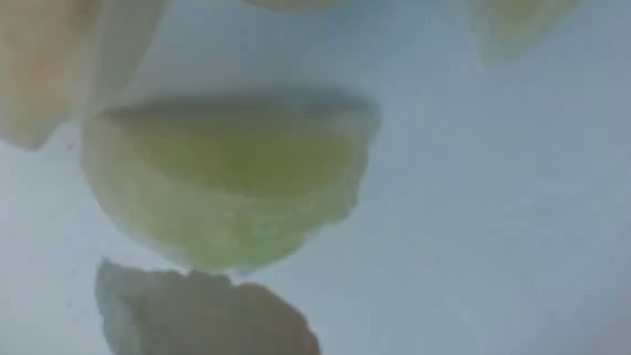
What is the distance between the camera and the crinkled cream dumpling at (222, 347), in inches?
4.2 in.
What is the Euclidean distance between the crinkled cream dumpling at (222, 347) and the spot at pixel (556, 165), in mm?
130 mm.
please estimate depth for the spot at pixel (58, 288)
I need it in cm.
19.2 cm.
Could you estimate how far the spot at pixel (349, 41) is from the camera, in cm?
20.1 cm.
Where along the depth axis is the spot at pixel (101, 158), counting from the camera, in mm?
186 mm.
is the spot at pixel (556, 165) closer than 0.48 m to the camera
Yes.
